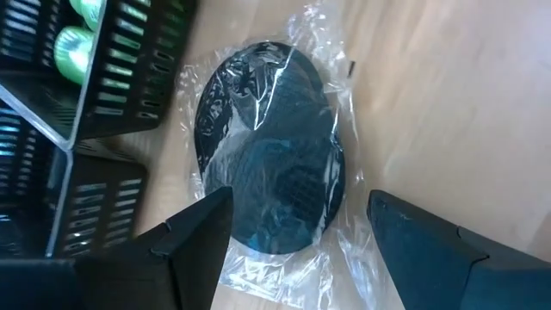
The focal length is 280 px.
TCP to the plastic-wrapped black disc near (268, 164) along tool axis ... 0.8 cm
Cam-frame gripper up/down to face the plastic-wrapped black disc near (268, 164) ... up
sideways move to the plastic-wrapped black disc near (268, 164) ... left: 1.4 cm
